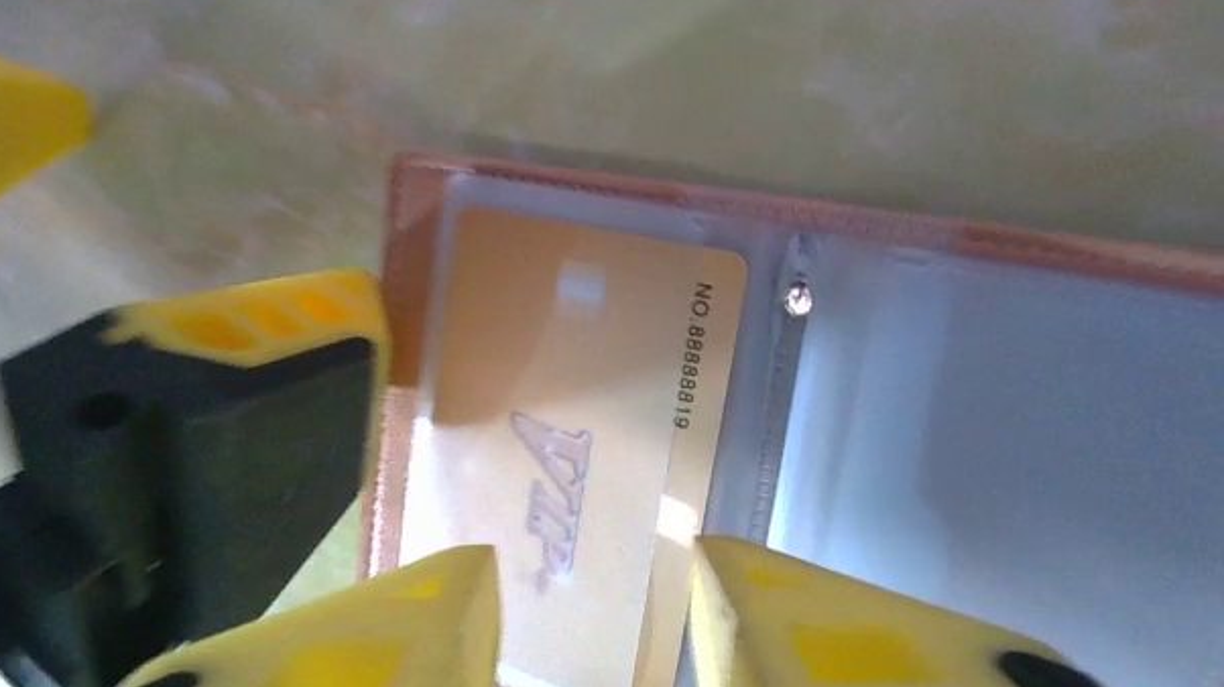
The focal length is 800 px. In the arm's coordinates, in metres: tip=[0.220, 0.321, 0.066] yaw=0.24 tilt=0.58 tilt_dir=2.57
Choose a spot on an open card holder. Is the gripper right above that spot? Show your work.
Open card holder: at (1062, 452)
Where the gripper would land: (700, 477)
Offset right in the image ≈ 0.053 m
Offset up in the image ≈ 0.008 m
Image right, in the arm's axes = (cos(yaw), sin(yaw)) = (cos(0.24), sin(0.24)) = (0.971, 0.238)
Image up, in the arm's axes = (-sin(yaw), cos(yaw)) = (-0.238, 0.971)
Move = offset right × image right + offset up × image up = 0.053 × (0.971, 0.238) + 0.008 × (-0.238, 0.971) = (0.050, 0.020) m
Goal = tip + move = (0.220, 0.321) + (0.050, 0.020) = (0.270, 0.341) m
Distance to move = √(0.050² + 0.020²) = 0.054 m
Lined up (within 0.02 m)? 0.054 ≥ 0.02, so no
